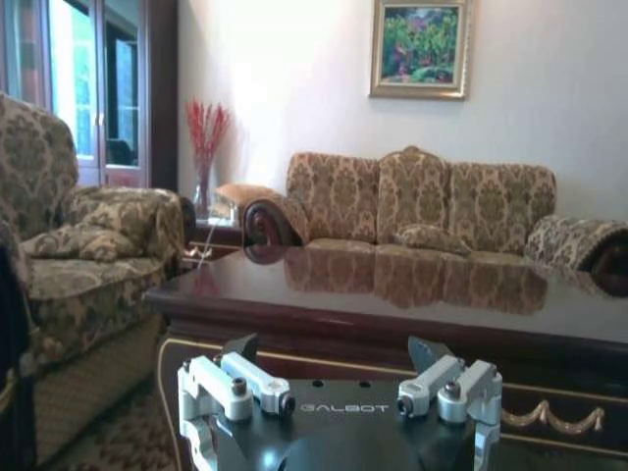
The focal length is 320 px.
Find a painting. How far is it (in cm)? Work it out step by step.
Location: (422, 36)
Opposite edges: (373, 47), (468, 49)
Size in the image = sqrt((468 - 373)^2 + (49 - 47)^2) = 95 px
True size ≈ 78.3 cm
Depth = focal length * true size / size in the image = 320 * 78.3 / 95 = 263.7 cm
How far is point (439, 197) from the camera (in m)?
2.441
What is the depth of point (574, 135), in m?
2.572
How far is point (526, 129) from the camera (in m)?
2.619
